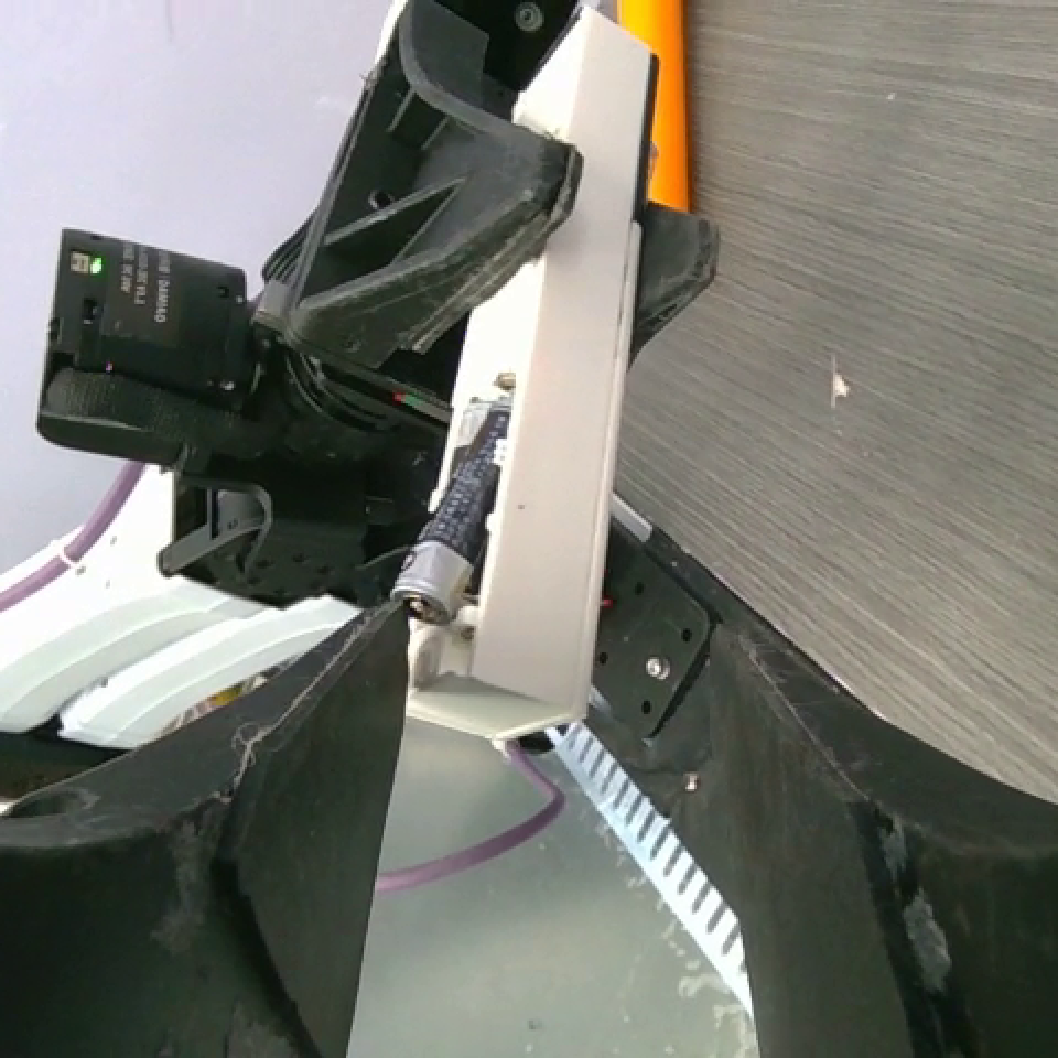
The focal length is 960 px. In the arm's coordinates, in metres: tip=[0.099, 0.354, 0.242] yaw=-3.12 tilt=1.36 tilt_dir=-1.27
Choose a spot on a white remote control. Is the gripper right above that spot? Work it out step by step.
White remote control: at (560, 486)
Where the gripper would land: (554, 640)
Error right in the picture ≈ 0.002 m
Error up in the picture ≈ 0.025 m
Picture right, in the arm's axes = (cos(yaw), sin(yaw)) = (cos(-3.12), sin(-3.12)) = (-1.000, -0.022)
Picture up, in the arm's axes = (-sin(yaw), cos(yaw)) = (0.022, -1.000)
Move = error right × picture right + error up × picture up = 0.002 × (-1.000, -0.022) + 0.025 × (0.022, -1.000) = (-0.001, -0.025) m
Goal = tip + move = (0.099, 0.354) + (-0.001, -0.025) = (0.098, 0.329) m
Distance to move = √((-0.001)² + (-0.025)²) = 0.025 m
Lined up (within 0.02 m)? 0.025 ≥ 0.02, so no
